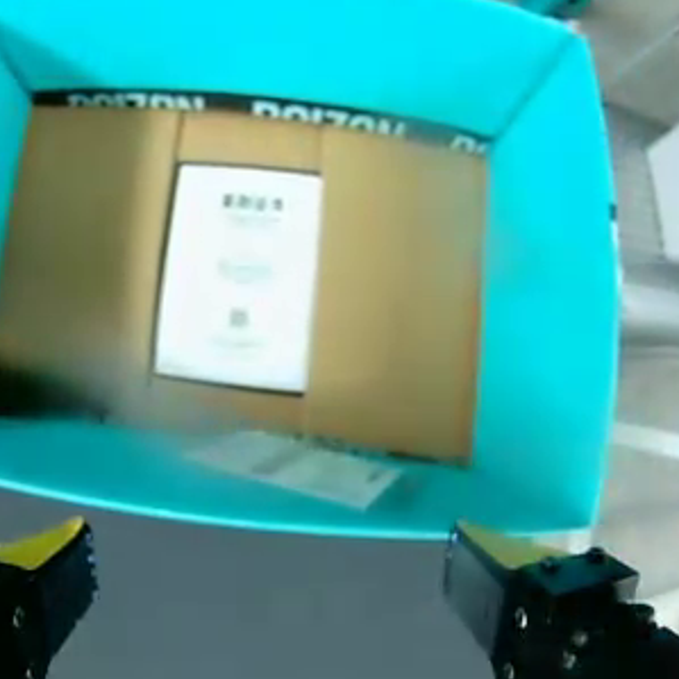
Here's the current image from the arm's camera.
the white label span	16.3 cm
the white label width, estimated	11.1 cm
